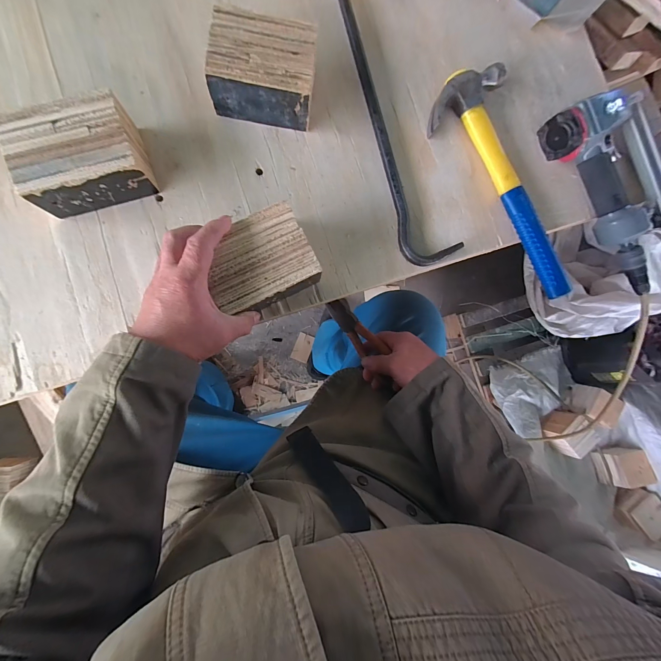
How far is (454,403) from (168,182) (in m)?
0.458

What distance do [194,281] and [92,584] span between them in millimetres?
248

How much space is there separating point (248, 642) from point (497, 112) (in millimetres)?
623

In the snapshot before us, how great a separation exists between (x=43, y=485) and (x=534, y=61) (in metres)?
0.772

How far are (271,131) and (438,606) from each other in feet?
1.633

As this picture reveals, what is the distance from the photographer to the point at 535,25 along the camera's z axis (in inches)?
17.91

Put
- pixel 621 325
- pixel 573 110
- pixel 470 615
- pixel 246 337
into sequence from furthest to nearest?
pixel 246 337 → pixel 621 325 → pixel 573 110 → pixel 470 615

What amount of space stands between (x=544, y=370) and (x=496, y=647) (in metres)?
0.982

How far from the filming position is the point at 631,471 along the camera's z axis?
882mm

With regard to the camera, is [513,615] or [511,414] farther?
[511,414]

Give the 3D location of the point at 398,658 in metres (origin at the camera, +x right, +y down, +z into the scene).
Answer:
(0.033, 0.160, 0.149)

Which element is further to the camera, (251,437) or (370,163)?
(251,437)

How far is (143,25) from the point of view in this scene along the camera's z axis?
1.336 ft

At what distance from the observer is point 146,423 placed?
26.9cm

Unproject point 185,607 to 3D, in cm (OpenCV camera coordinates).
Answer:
(-7.3, 14.0, 15.5)

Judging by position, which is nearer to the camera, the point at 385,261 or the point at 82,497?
the point at 82,497

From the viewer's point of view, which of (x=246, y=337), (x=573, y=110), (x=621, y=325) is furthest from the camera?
(x=246, y=337)

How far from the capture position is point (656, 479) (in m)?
0.868

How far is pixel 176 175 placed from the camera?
0.392m

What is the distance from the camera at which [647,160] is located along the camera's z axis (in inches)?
17.50

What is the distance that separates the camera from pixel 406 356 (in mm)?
429

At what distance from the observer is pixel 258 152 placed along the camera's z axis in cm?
40.5

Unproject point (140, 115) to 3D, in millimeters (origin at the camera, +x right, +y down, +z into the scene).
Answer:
(-245, -277, 396)
